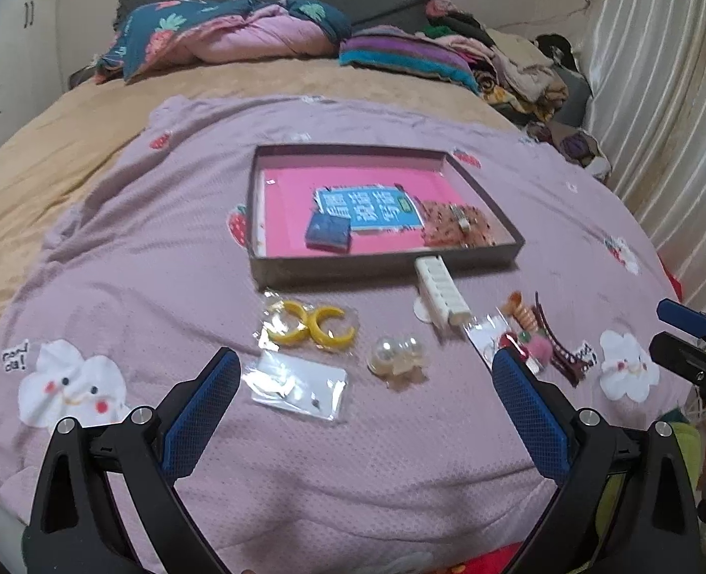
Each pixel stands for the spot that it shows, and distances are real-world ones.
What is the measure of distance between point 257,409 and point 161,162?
0.397 m

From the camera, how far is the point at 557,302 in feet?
1.042

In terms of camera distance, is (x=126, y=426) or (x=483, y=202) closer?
(x=126, y=426)

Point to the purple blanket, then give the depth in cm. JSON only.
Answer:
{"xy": [112, 257], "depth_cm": 26.7}

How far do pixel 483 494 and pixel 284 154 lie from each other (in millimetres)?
456

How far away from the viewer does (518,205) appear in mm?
446

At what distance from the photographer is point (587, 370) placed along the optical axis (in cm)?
26.0

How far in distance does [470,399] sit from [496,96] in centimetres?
180.6

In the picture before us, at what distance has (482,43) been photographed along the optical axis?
4.275 feet

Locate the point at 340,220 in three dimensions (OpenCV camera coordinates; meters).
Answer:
(-0.014, -0.069, 0.317)

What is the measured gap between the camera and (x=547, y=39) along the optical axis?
4.274ft

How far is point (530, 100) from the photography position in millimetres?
1360

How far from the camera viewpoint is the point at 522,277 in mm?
339

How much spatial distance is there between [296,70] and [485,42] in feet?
4.287

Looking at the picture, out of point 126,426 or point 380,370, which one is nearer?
point 126,426

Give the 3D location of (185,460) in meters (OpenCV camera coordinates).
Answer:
(-0.045, 0.047, 0.065)

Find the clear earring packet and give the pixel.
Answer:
(298, 388)

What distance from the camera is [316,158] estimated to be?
421 millimetres

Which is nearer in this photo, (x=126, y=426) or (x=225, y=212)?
(x=126, y=426)
